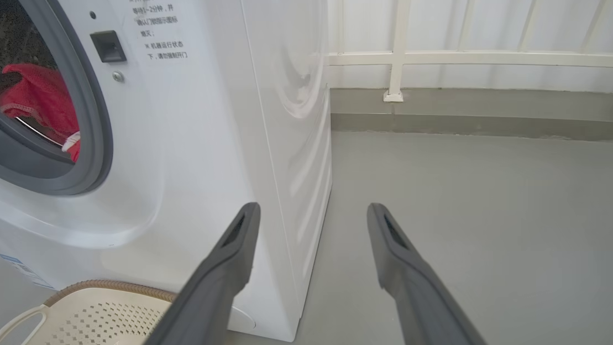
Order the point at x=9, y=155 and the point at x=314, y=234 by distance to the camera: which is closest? It looks like the point at x=9, y=155 is nearer.
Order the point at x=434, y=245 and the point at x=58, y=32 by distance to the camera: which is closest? It looks like the point at x=58, y=32 is nearer.
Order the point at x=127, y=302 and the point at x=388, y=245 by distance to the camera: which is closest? It looks like the point at x=388, y=245 is nearer.
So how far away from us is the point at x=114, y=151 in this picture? Close to 27.8 cm.
